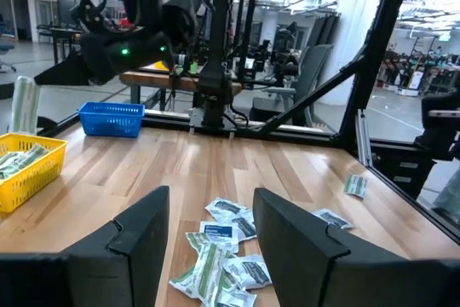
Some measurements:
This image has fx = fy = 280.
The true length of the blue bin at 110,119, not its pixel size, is 0.140 m.
